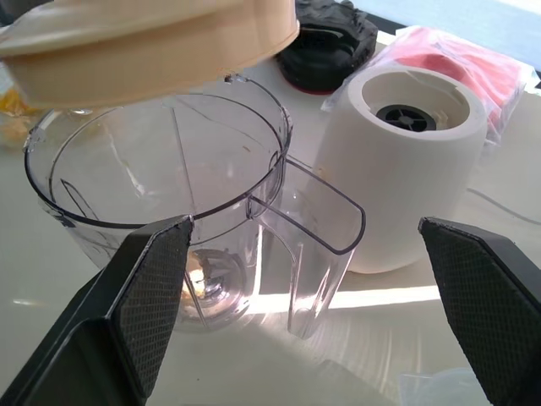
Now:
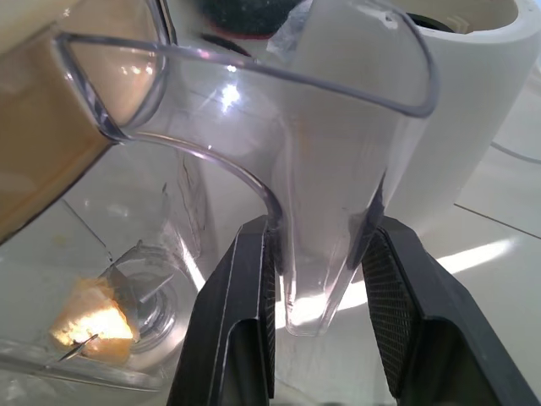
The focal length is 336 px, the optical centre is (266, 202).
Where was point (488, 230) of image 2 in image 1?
hidden
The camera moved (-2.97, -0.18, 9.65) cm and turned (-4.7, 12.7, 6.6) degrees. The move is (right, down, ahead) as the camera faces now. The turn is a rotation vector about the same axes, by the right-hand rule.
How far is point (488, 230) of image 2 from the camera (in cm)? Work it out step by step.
Same point in image 1: hidden, so can't triangulate
Depth: about 26.1 cm
